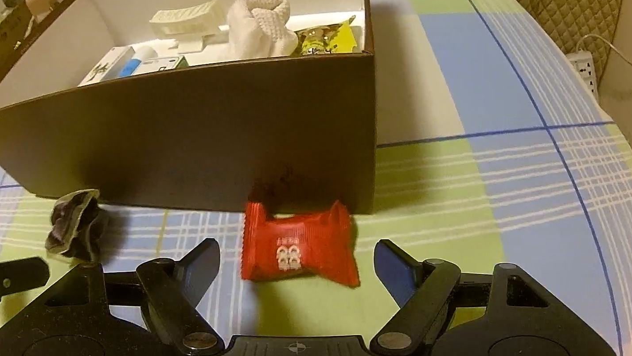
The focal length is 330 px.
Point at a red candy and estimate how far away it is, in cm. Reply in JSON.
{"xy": [310, 242], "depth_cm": 17.2}
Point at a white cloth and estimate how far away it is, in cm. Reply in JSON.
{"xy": [259, 33], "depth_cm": 24.3}
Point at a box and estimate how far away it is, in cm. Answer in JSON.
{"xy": [283, 132], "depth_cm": 14.4}
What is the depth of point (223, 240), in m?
0.21
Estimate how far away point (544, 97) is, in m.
0.22
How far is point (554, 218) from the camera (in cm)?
16.7
